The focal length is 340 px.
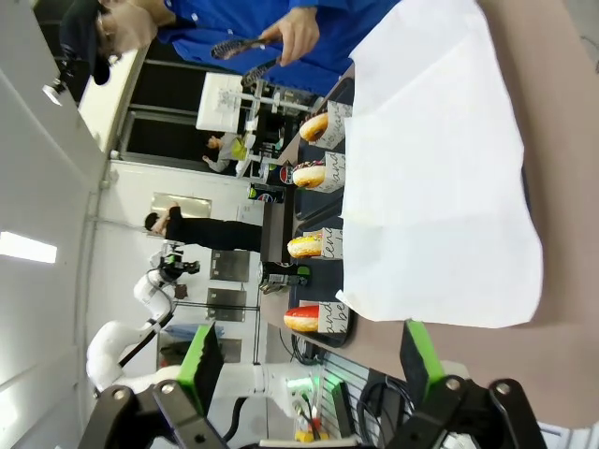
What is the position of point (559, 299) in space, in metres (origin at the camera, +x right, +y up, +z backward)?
(0.210, -0.051, -0.210)

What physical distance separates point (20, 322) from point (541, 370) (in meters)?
2.690

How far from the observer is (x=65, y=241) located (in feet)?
8.051

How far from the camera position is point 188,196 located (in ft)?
11.032

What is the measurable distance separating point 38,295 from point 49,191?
793mm

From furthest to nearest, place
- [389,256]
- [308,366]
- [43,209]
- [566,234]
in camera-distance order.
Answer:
[43,209] → [308,366] → [389,256] → [566,234]

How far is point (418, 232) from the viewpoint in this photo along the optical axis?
1.212ft

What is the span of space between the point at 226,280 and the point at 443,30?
3.303m

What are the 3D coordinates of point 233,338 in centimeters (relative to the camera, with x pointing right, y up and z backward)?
(-63.9, -108.0, -343.6)

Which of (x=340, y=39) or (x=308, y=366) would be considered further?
(x=308, y=366)

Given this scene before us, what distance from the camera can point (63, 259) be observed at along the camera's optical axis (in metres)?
2.427

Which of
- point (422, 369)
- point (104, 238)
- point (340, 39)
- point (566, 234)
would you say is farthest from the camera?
point (104, 238)

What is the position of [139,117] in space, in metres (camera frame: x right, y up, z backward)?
(-1.644, 1.253, -3.236)

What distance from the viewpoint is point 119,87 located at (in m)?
2.867

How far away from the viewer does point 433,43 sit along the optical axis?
0.345 metres

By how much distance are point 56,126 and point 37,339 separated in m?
1.608

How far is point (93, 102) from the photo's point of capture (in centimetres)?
280.3

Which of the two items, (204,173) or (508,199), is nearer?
(508,199)

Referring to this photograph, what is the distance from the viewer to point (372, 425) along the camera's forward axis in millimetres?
667

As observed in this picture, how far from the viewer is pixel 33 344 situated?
1.956 m

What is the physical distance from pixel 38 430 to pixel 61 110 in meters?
2.533

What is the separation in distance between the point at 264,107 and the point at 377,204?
2230mm

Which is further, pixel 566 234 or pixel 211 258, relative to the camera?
pixel 211 258
